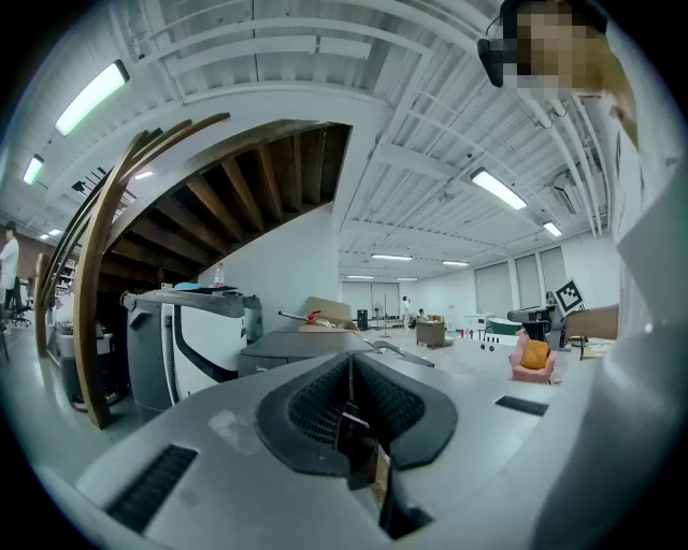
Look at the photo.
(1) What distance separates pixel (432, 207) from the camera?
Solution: Approximately 238.7 cm.
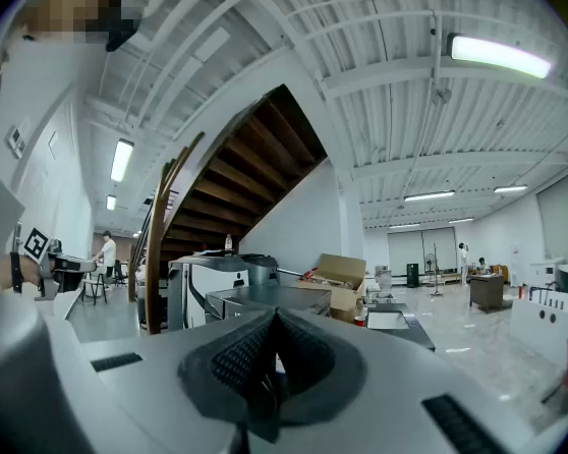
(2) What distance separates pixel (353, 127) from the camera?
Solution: Approximately 163.7 cm.
